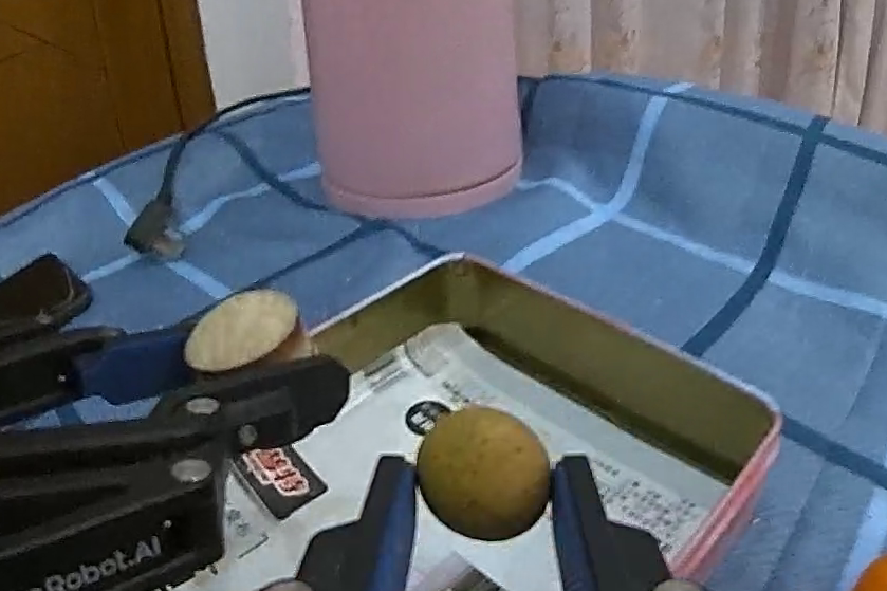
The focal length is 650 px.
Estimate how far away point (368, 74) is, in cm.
35.2
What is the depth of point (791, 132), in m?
0.356
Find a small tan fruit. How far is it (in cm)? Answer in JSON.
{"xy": [482, 469], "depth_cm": 11.3}
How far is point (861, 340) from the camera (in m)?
0.273
